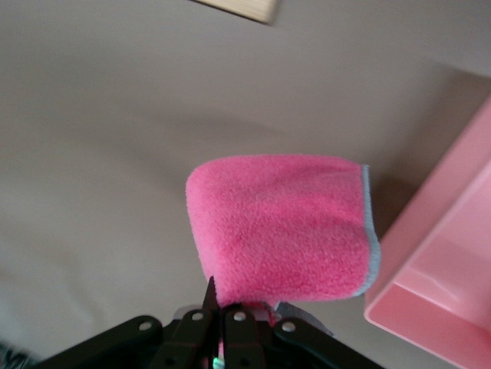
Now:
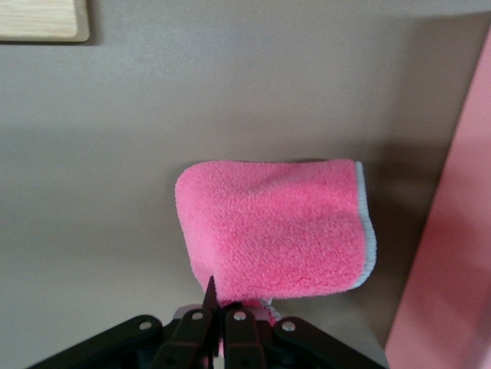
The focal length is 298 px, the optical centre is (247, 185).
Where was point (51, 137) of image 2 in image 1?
[221, 69]
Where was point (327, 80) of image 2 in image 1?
[392, 88]
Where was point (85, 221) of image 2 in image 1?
[219, 124]
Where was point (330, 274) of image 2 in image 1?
moved
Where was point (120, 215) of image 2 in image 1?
[241, 127]
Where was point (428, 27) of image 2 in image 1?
[461, 77]
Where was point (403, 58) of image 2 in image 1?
[440, 90]
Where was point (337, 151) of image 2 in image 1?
[382, 132]
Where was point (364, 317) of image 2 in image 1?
hidden
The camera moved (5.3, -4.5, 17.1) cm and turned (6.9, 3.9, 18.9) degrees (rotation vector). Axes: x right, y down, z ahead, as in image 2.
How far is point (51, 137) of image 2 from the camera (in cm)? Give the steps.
Match in image 1: (221, 69)
Lens distortion: small
Without the rotation = (221, 69) rotated by (-6.9, -3.9, -18.9) degrees = (172, 124)
Disparity in x = 172 - 51 = 121 px
Pixels from centre = 172 - 247 = -75 px
Depth = (focal length × move right - pixels from centre × move ahead) / disparity = (298 × 5.3 - (-75) × 17.1) / 121 = (1579.4 - (-1282.5)) / 121 = 2861.9 / 121 = 23.7 cm
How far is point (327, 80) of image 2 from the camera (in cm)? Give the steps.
Match in image 1: (392, 88)
Lens distortion: small
Without the rotation = (392, 88) rotated by (-6.9, -3.9, -18.9) degrees = (332, 92)
Disparity in y = 92 - 80 = 12 px
Pixels from centre = 92 - 185 = -93 px
Depth = (focal length × move down - pixels from centre × move ahead) / disparity = (298 × (-4.5) - (-93) × 17.1) / 12 = (-1341 - (-1590.3)) / 12 = 249.3 / 12 = 20.8 cm
